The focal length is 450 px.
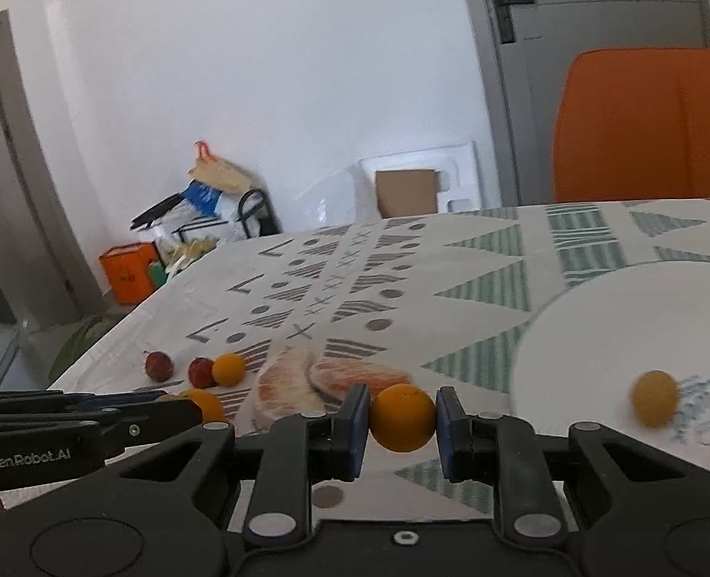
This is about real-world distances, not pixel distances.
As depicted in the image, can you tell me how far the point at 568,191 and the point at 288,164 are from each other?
1468mm

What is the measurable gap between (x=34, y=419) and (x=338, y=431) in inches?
4.69

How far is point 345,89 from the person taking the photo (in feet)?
5.301

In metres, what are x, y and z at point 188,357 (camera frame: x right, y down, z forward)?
(-0.144, 0.058, 0.366)

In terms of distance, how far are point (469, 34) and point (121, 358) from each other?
58.16 inches

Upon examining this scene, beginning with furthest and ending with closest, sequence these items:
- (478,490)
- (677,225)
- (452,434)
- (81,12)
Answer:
1. (81,12)
2. (677,225)
3. (478,490)
4. (452,434)

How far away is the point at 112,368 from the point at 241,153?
1.679m

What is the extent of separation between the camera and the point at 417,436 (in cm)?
11.8

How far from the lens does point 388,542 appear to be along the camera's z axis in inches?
2.14

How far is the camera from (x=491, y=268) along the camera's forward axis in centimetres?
35.9

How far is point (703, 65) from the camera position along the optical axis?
0.495m

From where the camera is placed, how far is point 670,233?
0.326 metres

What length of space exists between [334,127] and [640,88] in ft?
4.329

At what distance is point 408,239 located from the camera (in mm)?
458

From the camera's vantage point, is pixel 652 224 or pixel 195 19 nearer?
pixel 652 224

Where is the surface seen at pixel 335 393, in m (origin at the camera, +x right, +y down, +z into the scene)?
(-0.012, 0.063, 0.269)

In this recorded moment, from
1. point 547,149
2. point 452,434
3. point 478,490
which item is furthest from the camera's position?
point 547,149

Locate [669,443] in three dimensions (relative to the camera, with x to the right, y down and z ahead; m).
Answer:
(0.148, 0.075, 0.168)

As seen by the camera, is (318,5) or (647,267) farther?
(318,5)

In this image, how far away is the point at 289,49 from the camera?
1.592 m

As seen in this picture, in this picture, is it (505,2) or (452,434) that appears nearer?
(452,434)

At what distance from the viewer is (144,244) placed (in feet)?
7.221

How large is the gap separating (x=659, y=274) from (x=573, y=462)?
0.217 metres
